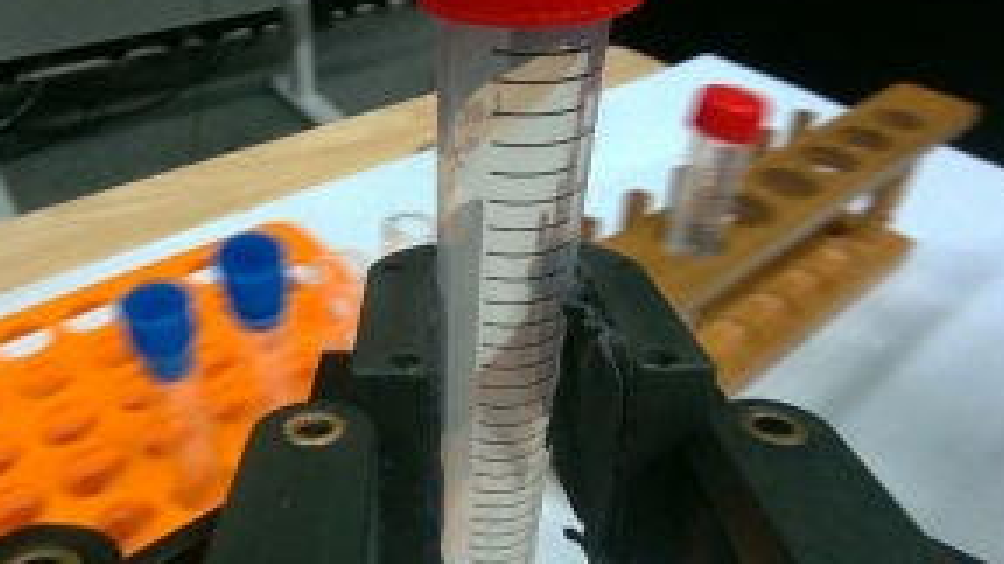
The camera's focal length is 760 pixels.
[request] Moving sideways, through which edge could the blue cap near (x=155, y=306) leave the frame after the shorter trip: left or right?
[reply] left
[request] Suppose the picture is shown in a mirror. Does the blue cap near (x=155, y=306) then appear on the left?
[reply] no
